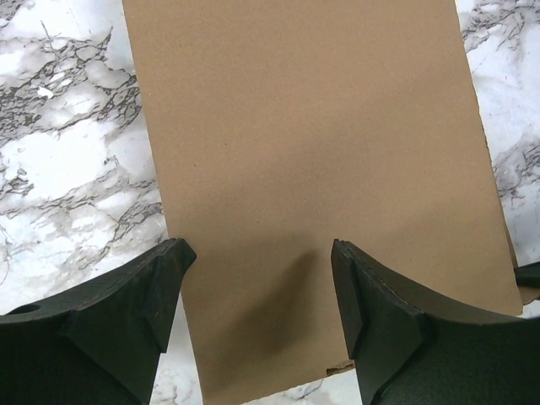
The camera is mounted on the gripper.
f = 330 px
What's the distance from my viewpoint to the spot at (454, 318), in mm?
66 mm.
Which is farther away in this picture, the spot at (53, 221) or the spot at (279, 160)?
The spot at (53, 221).
What's the distance to the spot at (221, 94) from the camera position, in mm?
162 mm.
i need the depth for the spot at (425, 190)
[mm]
185 mm.
